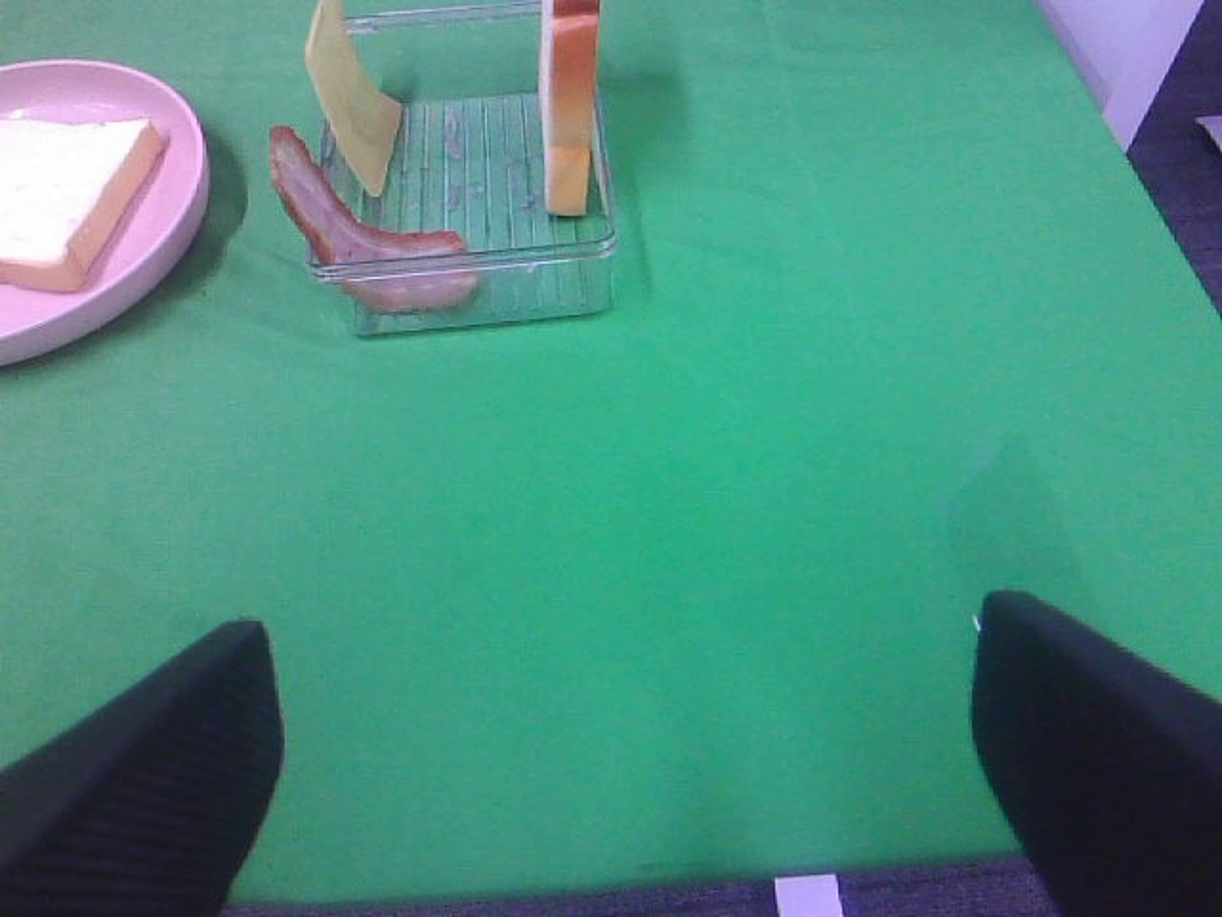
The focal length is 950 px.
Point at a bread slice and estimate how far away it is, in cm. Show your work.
Position in the image: (562, 142)
Endpoints: (542, 106), (593, 108)
Size in the image = √((593 − 542)² + (108 − 106)²) = 51 px
Actual size ≈ 2.3 cm
Depth = focal length × actual size / size in the image = 950 × 2.3 / 51 = 42.8 cm
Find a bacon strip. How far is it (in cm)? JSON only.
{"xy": [340, 239], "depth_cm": 42.0}
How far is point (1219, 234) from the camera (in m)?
1.519
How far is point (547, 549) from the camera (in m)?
0.373
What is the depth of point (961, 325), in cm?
43.3
